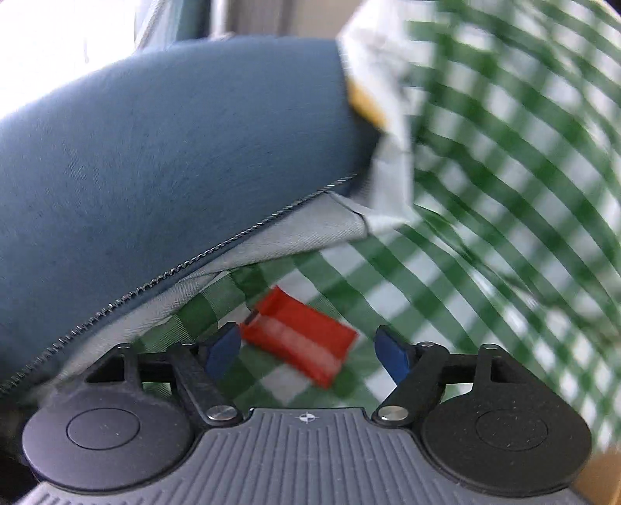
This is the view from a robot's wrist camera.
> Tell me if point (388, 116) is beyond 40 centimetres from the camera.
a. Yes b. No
b
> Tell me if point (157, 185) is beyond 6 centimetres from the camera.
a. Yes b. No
a
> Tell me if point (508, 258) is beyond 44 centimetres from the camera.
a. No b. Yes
a
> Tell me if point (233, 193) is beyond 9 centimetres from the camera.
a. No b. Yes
b
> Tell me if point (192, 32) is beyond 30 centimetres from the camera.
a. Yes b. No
a
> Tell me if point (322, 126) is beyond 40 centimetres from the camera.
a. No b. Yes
a
